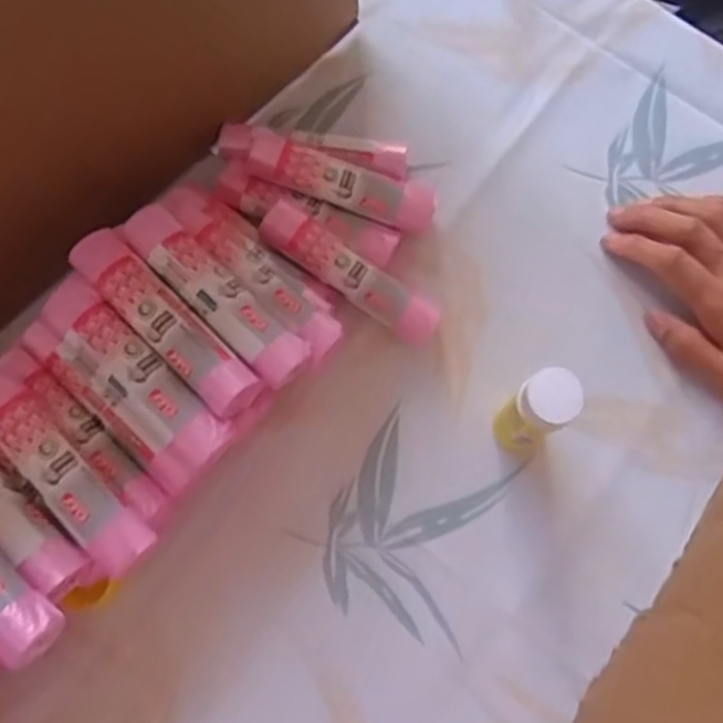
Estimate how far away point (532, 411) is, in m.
0.42
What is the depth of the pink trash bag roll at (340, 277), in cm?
48.4
